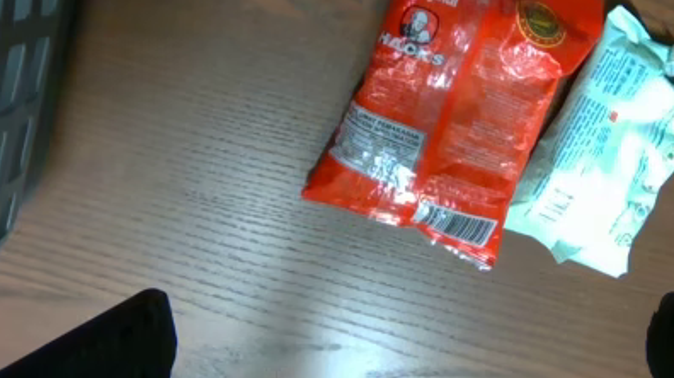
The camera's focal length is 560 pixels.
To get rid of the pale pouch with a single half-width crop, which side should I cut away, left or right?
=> right
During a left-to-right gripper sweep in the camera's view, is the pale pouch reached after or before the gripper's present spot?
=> after
